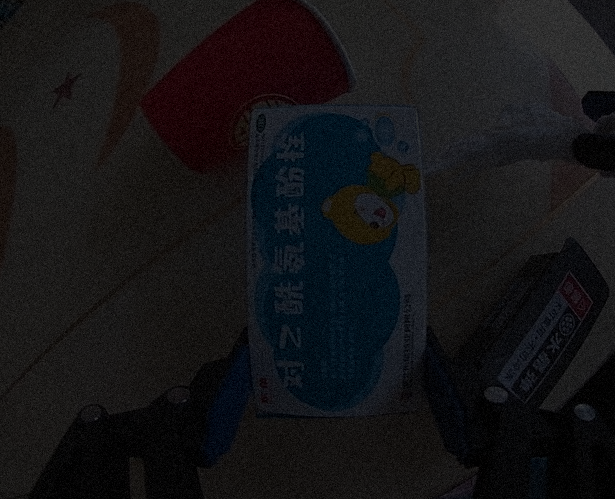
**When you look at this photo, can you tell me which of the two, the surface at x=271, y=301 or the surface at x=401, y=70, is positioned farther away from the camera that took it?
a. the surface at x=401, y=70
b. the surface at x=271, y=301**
a. the surface at x=401, y=70

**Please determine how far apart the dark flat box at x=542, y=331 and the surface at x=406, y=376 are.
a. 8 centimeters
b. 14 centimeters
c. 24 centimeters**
a. 8 centimeters

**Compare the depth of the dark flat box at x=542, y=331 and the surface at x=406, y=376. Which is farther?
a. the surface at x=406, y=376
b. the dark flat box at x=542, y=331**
b. the dark flat box at x=542, y=331

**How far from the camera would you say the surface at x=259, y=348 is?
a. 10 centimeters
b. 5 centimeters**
a. 10 centimeters

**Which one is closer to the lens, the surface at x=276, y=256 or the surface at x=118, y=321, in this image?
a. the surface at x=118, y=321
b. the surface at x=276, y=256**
b. the surface at x=276, y=256

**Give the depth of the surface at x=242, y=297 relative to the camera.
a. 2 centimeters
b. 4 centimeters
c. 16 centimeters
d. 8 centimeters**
c. 16 centimeters

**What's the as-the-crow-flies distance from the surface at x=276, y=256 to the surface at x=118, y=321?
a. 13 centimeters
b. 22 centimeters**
a. 13 centimeters

